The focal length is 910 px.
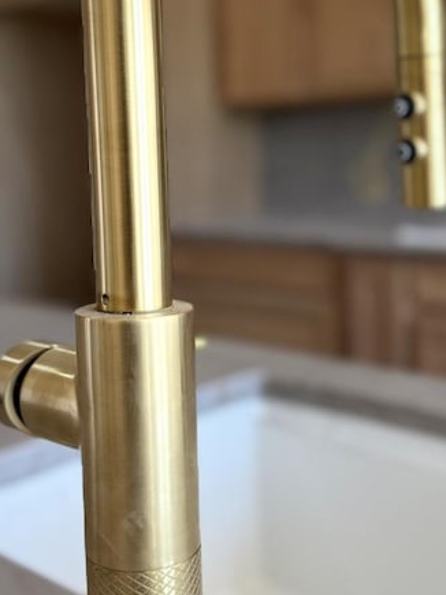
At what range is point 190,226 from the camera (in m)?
2.47

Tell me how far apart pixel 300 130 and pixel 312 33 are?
0.44m

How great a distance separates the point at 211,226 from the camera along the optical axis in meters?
2.50

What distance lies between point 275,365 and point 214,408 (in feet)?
0.35

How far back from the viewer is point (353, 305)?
2165mm

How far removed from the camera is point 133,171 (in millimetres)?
259

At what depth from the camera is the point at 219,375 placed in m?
0.84

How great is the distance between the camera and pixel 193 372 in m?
0.29

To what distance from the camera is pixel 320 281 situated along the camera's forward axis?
7.34 feet

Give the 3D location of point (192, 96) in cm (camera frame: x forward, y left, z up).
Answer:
(203, 7, 45)

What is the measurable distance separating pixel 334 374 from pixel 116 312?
0.59 meters

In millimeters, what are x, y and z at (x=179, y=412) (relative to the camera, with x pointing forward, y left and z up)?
(280, 13, -35)

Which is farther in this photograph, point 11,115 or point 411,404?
point 11,115

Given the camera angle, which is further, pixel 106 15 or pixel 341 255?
pixel 341 255

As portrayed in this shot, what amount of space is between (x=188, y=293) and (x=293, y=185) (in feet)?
2.09

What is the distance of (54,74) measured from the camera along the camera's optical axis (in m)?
2.96

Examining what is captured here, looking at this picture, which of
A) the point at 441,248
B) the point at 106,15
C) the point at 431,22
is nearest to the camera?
the point at 106,15

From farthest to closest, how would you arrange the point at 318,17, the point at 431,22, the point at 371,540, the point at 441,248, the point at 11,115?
the point at 11,115
the point at 318,17
the point at 441,248
the point at 371,540
the point at 431,22

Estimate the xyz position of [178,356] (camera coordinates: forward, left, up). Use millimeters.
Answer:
(276, 13, -18)

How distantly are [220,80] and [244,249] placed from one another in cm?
59

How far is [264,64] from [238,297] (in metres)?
0.69

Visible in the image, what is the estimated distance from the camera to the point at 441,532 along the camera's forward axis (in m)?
0.66

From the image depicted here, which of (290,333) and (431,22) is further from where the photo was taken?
(290,333)
